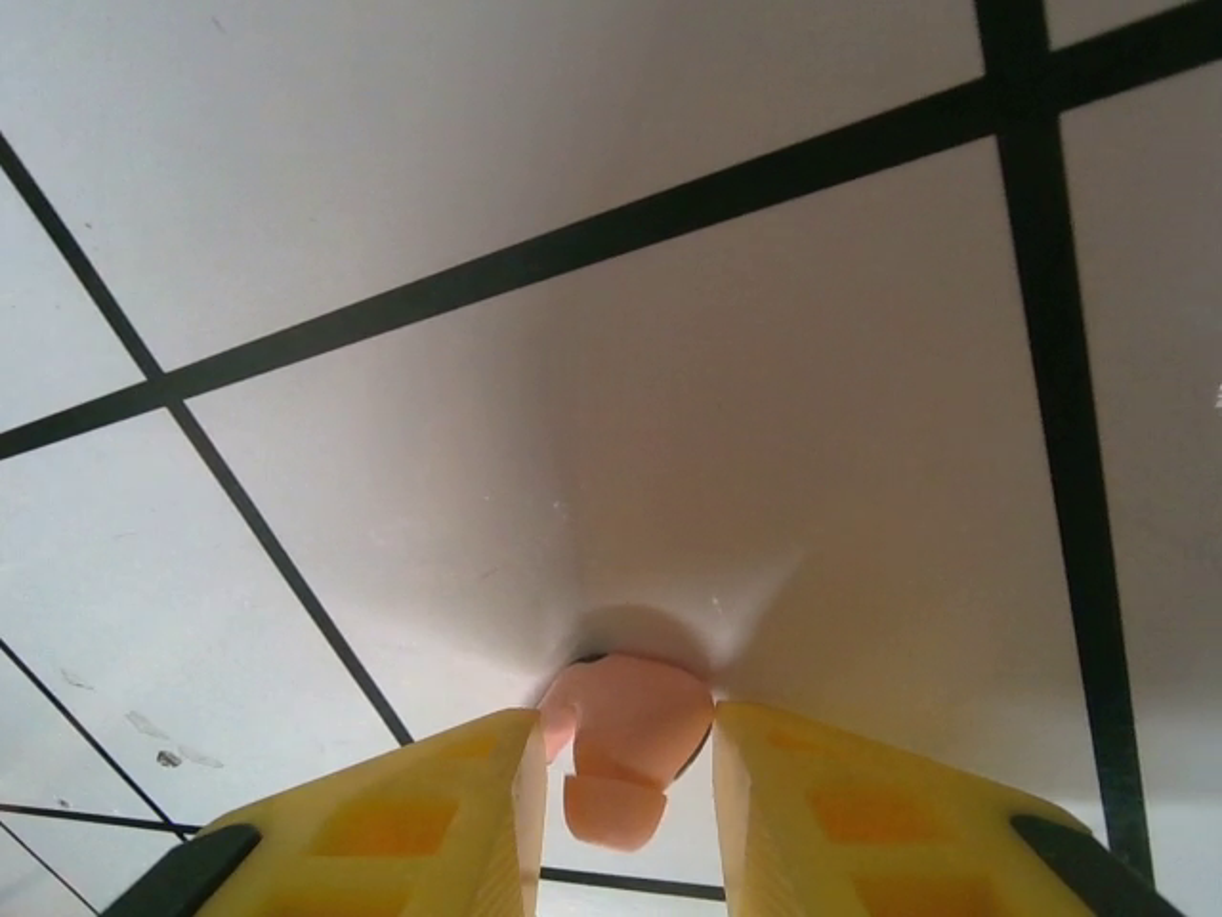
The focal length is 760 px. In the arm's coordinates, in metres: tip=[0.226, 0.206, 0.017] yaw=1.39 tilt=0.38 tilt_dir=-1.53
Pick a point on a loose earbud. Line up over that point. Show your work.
Loose earbud: at (623, 736)
Where the gripper would land: (627, 744)
Gap right in the image ≈ -0.001 m
Gap up in the image ≈ 0.003 m
Image right, in the arm's axes = (cos(yaw), sin(yaw)) = (cos(1.39), sin(1.39)) = (0.180, 0.984)
Image up, in the arm's axes = (-sin(yaw), cos(yaw)) = (-0.984, 0.180)
Move = gap right * image right + gap up * image up = -0.001 * (0.180, 0.984) + 0.003 * (-0.984, 0.180) = (-0.003, 0.000) m
Target = tip + move = (0.226, 0.206) + (-0.003, 0.000) = (0.223, 0.206) m
Distance to move = sqrt((-0.003)^2 + 0.000^2) = 0.003 m
Lined up before moving (within 0.02 m)? 0.003 < 0.02, so yes
